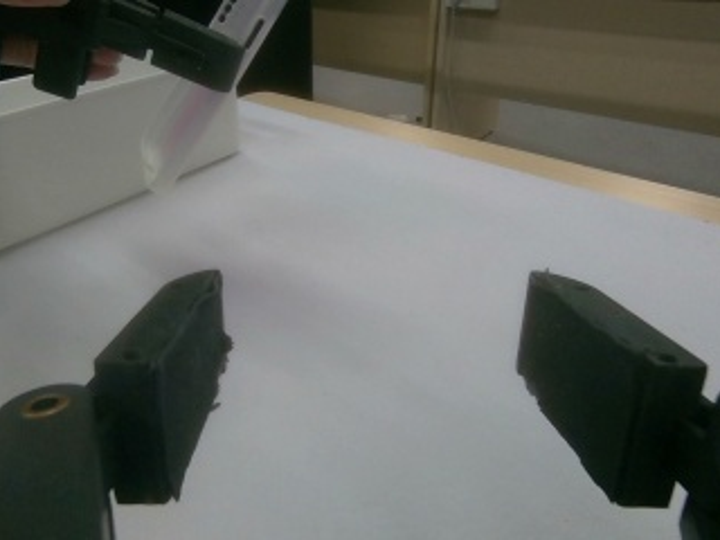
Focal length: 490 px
How far off is point (25, 343) from whoever took this picture? Reply in plain English.
Its depth is about 0.268 metres.
What's the camera depth reading for point (685, 86)? Reply in plain English.
Roughly 1.288 metres from the viewpoint.
Tell me the distance from the viewpoint to point (619, 412). Reply in plain English.
Looks like 0.076 metres.
Would point (131, 237) be farther from the viewpoint than point (482, 61)? Answer yes or no.
no
Looking at this photo, what's the depth of point (599, 151)? Reply in plain English.
It's about 1.517 metres away.
the depth at point (498, 223)? Reply in plain English.
The camera is 0.376 metres from point (498, 223).
